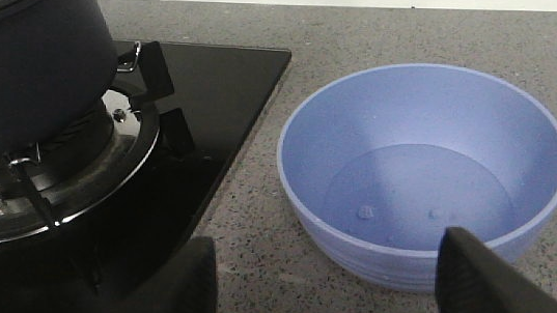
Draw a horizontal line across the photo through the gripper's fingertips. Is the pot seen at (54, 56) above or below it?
above
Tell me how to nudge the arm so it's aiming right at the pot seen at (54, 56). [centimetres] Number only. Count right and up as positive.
[-15.7, 0.7]
